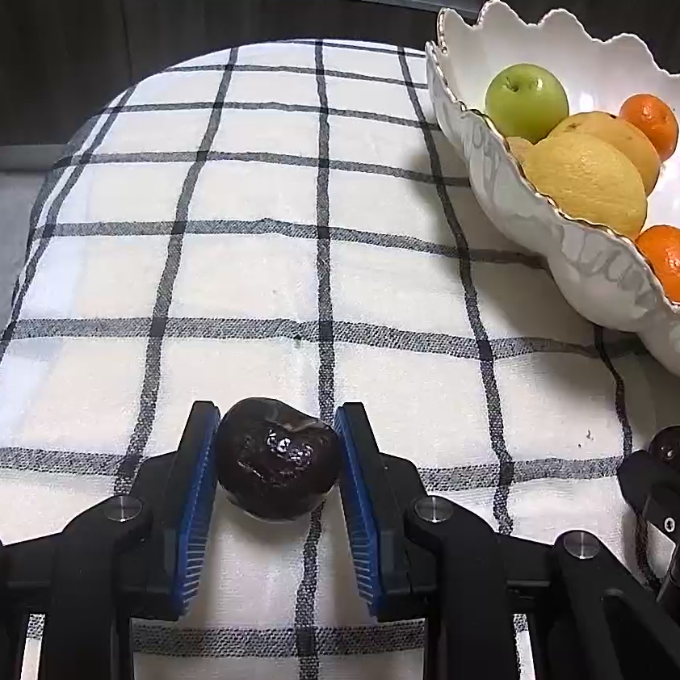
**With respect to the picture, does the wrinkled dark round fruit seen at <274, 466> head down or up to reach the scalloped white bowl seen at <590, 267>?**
up

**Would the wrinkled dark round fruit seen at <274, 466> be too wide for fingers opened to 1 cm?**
yes

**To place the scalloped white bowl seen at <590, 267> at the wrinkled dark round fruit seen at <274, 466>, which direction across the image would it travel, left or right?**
left

